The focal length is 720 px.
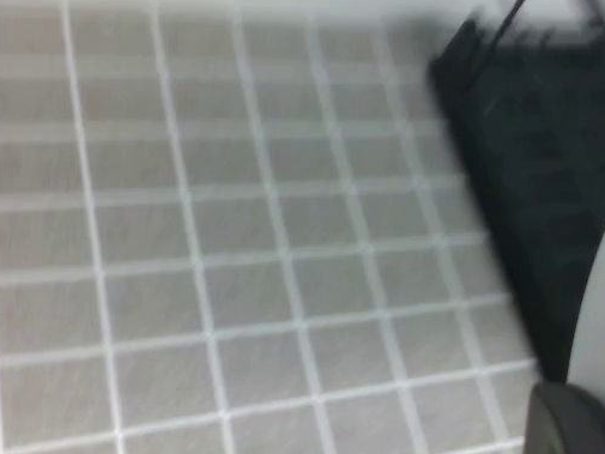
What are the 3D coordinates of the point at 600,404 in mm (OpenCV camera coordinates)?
(42, 25, 102)

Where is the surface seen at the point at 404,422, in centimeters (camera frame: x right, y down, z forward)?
(5.3, 10.1, 37.1)

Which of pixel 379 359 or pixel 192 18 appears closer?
pixel 379 359

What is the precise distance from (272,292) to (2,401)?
14.0 cm

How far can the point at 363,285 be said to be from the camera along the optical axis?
15.89 inches

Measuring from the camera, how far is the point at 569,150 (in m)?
0.47

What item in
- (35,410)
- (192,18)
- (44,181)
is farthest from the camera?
(192,18)

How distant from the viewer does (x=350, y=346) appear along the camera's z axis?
38.4 cm

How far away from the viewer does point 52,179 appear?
0.38 meters

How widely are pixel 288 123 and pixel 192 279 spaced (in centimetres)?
12.1

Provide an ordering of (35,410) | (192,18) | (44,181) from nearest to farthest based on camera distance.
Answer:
1. (35,410)
2. (44,181)
3. (192,18)

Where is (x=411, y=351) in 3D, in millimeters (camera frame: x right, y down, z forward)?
(59, 68, 391)

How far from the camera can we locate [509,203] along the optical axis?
0.44m

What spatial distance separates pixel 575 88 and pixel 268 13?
0.705 ft

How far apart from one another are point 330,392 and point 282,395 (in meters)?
0.03

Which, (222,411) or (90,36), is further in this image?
(90,36)

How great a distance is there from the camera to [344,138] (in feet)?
1.47

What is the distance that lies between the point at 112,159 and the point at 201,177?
49 mm

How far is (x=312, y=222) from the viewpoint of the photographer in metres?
0.41

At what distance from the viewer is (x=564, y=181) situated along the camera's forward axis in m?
0.46

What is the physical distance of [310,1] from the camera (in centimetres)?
45.1

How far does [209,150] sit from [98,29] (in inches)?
3.90

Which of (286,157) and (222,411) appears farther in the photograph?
(286,157)
